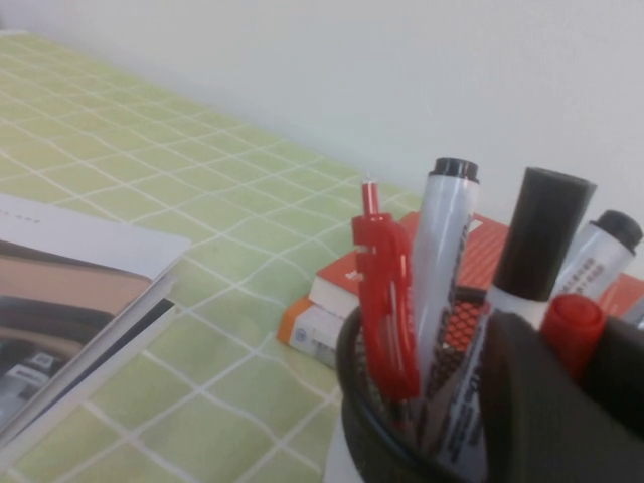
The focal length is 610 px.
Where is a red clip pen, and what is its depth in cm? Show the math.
Location: (387, 303)
Opposite edges: (379, 211), (396, 401)
Span in pixels = sqrt((396 - 379)^2 + (401 - 211)^2) = 191 px
Real span: about 5.1 cm
Depth = focal length * real span / span in pixels = 610 * 5.1 / 191 = 16.3 cm
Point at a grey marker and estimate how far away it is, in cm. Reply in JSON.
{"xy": [443, 253], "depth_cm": 17.3}
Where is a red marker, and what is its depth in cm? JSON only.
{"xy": [573, 320], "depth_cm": 11.0}
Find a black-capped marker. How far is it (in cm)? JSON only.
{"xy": [538, 236], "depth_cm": 14.7}
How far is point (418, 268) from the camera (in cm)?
17.6
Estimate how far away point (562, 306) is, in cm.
11.3
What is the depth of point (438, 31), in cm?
48.9
